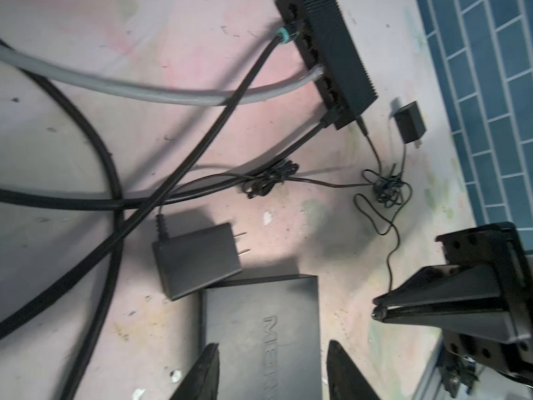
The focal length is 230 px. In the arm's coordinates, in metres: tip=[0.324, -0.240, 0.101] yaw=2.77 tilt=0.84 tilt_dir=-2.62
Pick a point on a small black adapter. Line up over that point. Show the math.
Small black adapter: pixel (198, 256)
Where the gripper would land: (206, 313)
Offset right in the picture ≈ -0.007 m
Offset up in the picture ≈ 0.034 m
Picture right, in the arm's axes = (cos(yaw), sin(yaw)) = (cos(2.77), sin(2.77)) = (-0.932, 0.363)
Picture up, in the arm's axes = (-sin(yaw), cos(yaw)) = (-0.363, -0.932)
Move = offset right × picture right + offset up × picture up = -0.007 × (-0.932, 0.363) + 0.034 × (-0.363, -0.932) = (-0.006, -0.034) m
Goal = tip + move = (0.324, -0.240) + (-0.006, -0.034) = (0.318, -0.274) m
Distance to move = √((-0.006)² + (-0.034)²) = 0.035 m
Already lined up (within 0.02 m)? 0.035 ≥ 0.02, so no
